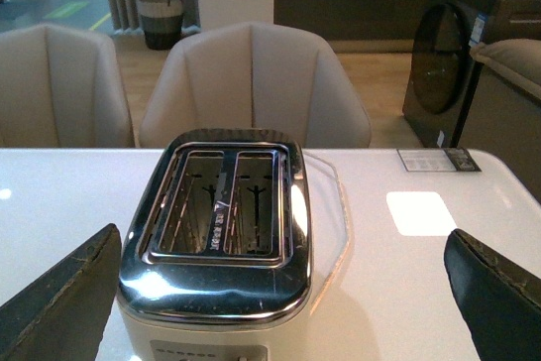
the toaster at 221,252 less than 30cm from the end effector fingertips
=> Yes.
